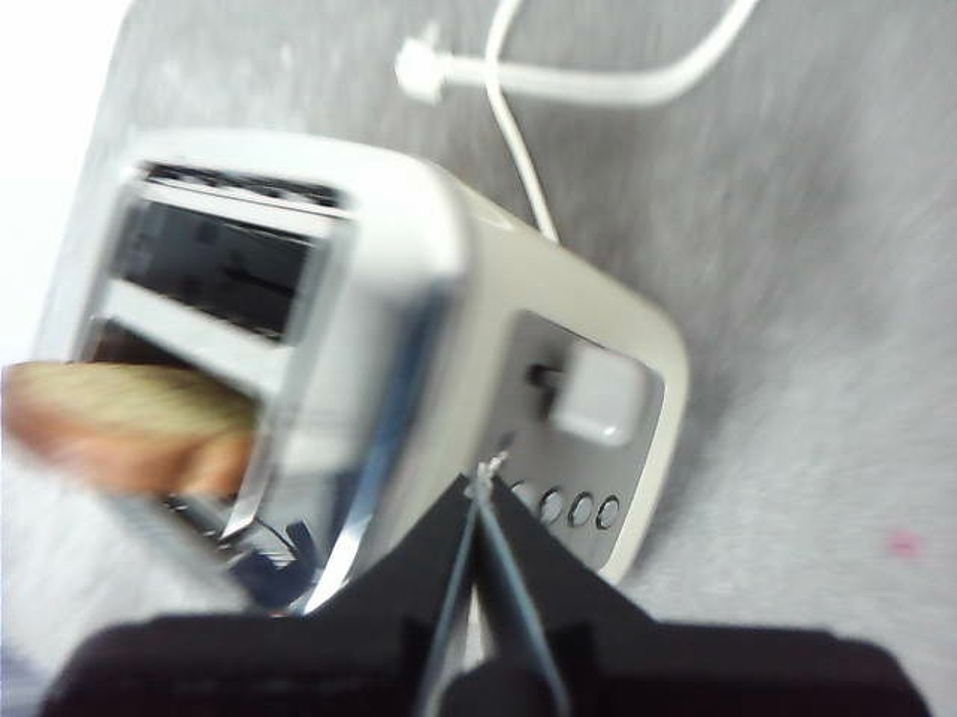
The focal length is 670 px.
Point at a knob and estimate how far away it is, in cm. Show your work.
Pixel: (598, 396)
Edge pixels: (587, 440), (616, 355)
Span in pixels = √((616 - 587)² + (440 - 355)²) = 90 px
Real span ≈ 2.6 cm
Distance = focal length · real span / span in pixels = 670 · 2.6 / 90 = 19.4 cm
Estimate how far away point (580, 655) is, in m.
0.06
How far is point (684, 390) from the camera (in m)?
0.29
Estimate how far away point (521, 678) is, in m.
0.07
